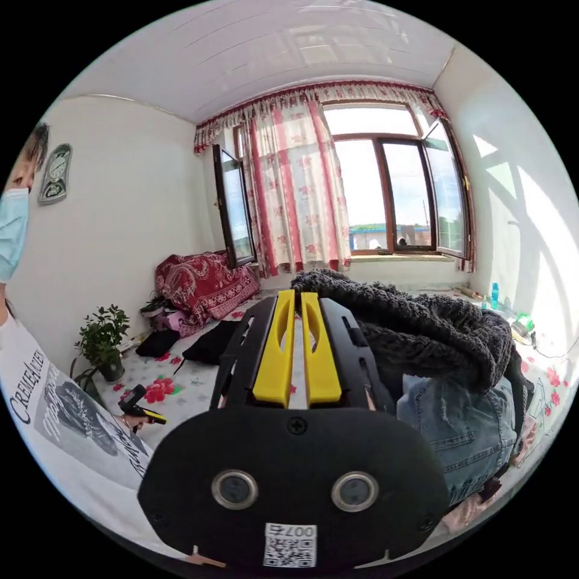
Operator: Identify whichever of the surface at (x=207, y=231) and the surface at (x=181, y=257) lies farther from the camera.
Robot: surface at (x=207, y=231)
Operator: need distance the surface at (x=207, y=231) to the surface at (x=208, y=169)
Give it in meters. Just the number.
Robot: 0.91
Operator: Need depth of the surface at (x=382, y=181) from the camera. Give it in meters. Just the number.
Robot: 1.37
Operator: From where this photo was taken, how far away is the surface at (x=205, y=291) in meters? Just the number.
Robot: 1.42
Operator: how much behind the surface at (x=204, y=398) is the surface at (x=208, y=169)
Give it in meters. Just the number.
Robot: 1.14
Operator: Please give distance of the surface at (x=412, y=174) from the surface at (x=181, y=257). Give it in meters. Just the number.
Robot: 2.58
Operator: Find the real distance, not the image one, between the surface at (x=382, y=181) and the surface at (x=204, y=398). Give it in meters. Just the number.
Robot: 2.24
